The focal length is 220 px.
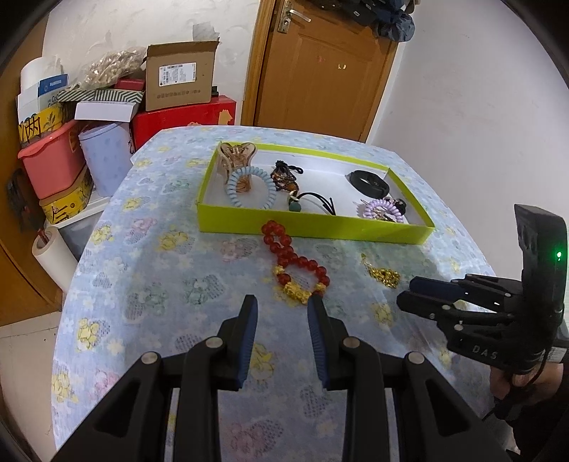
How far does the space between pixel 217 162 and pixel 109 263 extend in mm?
180

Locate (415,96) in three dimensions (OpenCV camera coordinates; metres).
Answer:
(0.833, -0.919, 0.940)

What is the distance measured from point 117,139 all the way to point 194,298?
67.3 cm

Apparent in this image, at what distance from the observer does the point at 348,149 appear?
43.3 centimetres

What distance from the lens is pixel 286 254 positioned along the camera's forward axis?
0.188 m

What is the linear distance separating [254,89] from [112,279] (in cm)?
97.9

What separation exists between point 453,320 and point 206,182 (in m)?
0.256

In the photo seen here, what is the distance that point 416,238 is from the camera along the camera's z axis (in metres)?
0.241

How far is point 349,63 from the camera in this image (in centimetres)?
84.3

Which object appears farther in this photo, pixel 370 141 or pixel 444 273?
pixel 370 141

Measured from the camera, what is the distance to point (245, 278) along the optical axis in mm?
176

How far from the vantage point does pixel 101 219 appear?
0.610ft

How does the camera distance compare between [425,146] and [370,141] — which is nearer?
[425,146]

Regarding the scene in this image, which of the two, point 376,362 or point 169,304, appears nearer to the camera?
point 376,362

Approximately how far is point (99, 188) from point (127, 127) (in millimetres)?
241

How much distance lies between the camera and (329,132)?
3.841 ft

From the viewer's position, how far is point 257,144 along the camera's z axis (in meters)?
0.289

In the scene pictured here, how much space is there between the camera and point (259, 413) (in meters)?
0.107

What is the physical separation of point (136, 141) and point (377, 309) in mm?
839

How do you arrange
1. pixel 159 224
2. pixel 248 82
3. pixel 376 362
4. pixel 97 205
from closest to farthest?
pixel 376 362, pixel 159 224, pixel 97 205, pixel 248 82

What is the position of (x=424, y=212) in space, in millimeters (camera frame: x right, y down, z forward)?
(196, -43, 252)

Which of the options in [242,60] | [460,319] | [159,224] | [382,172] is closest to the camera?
[460,319]

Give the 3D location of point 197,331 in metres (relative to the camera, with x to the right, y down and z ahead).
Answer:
(-0.060, 0.062, 0.138)
